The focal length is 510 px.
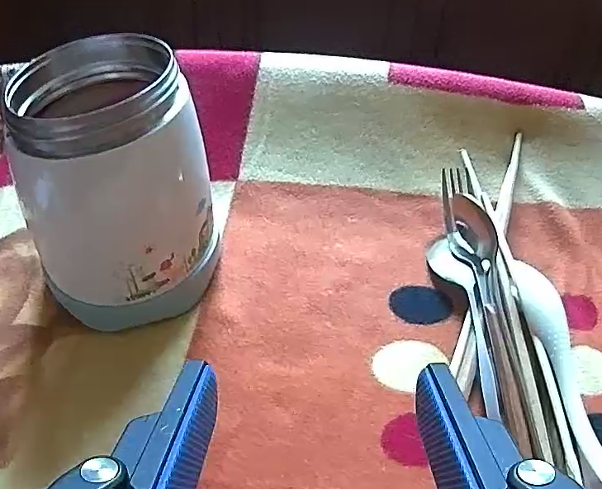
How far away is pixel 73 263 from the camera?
22.5 cm

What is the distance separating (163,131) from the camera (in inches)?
8.02

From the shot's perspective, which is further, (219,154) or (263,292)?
(219,154)

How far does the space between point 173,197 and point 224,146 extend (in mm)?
128

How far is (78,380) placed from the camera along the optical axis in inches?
9.29

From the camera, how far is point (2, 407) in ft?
0.726

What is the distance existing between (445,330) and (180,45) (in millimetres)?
984

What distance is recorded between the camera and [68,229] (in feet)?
0.689

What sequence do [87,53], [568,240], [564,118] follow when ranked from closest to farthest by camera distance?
1. [87,53]
2. [568,240]
3. [564,118]

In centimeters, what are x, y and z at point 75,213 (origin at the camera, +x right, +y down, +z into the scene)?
(-9.7, -1.4, 20.4)

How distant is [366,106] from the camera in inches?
13.71

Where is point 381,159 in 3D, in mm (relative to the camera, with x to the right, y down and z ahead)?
(55, -58, 342)

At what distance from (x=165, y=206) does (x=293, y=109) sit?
15.8cm

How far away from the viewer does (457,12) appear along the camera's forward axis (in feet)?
2.970

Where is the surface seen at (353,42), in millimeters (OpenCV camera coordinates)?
(108, -420, 998)

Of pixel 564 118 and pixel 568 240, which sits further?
pixel 564 118

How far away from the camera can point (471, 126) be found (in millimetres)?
348

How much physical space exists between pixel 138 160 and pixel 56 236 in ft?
0.187

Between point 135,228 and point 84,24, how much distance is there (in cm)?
102.9

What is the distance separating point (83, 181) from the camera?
193 millimetres

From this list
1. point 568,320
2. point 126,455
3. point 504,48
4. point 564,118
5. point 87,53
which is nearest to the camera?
point 126,455

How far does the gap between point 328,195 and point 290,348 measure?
0.115 m

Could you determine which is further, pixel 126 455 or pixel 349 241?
pixel 349 241
